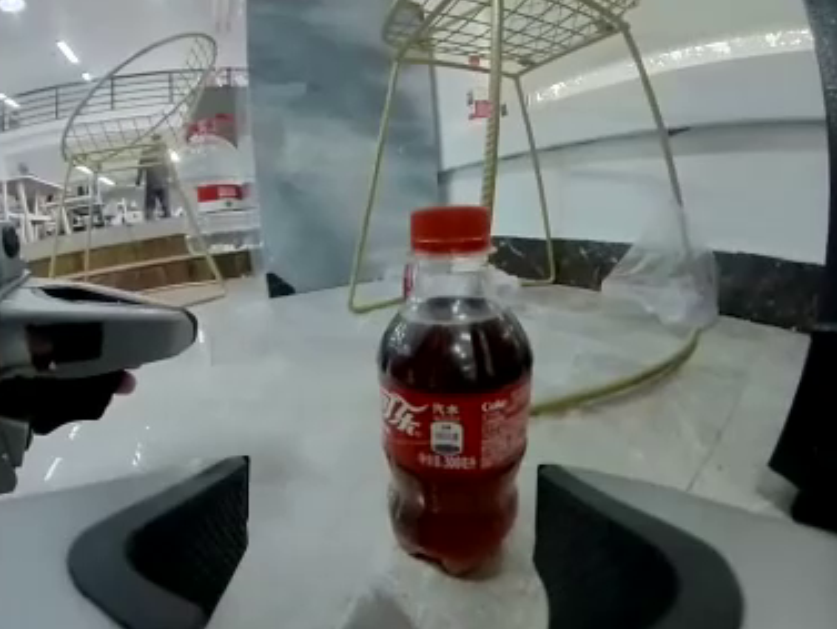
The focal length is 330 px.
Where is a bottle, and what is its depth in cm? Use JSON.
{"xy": [454, 354], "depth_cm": 10.7}
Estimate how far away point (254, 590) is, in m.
0.127
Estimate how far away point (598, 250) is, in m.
0.594
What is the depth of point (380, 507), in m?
0.180
